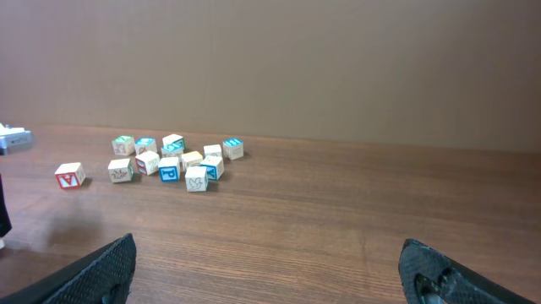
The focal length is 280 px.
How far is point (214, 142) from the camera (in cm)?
60.4
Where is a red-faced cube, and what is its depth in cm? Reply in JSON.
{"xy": [69, 176], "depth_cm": 43.9}
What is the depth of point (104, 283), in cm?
7.7
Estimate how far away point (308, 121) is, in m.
0.60
